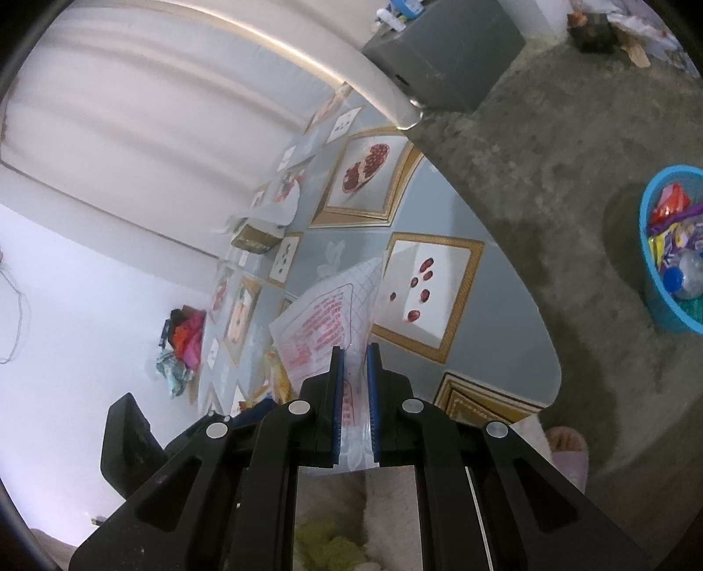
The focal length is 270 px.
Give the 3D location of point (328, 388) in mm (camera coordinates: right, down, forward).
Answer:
(-11, 35, 95)

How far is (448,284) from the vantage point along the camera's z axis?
0.136 metres

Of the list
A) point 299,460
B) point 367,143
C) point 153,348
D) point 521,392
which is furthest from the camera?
point 153,348

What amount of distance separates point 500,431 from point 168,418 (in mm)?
1770

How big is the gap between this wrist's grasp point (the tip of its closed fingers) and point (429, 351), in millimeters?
35

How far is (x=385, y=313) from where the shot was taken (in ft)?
0.532

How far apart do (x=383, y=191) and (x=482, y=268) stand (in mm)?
109

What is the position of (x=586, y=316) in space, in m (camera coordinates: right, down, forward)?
(0.446, 0.047, 0.392)

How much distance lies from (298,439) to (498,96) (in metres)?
1.092

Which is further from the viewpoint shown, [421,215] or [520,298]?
[421,215]

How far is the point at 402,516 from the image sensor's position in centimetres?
16.4

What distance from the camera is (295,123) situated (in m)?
0.988

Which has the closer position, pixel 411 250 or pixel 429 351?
pixel 429 351

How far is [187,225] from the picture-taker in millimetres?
1301

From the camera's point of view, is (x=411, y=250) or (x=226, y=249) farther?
(x=226, y=249)

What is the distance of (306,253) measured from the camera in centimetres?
26.2

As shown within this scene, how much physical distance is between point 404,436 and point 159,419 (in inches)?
68.43

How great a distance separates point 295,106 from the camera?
0.918 m

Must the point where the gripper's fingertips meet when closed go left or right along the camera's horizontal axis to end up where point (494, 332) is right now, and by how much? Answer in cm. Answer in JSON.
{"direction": "right", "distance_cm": 5.9}

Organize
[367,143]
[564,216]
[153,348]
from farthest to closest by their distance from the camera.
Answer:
[153,348], [564,216], [367,143]

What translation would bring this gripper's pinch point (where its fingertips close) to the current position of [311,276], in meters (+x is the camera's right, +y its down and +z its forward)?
(-0.044, -0.051, 0.113)

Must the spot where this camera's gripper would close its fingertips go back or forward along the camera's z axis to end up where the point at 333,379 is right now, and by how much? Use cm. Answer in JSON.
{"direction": "back", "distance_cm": 2.9}

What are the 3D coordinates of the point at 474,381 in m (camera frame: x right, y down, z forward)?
(0.051, 0.039, 0.108)

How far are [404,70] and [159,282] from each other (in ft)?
5.365

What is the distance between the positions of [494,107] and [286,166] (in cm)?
77.3

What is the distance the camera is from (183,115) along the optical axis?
80.5cm

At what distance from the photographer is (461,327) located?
123 mm
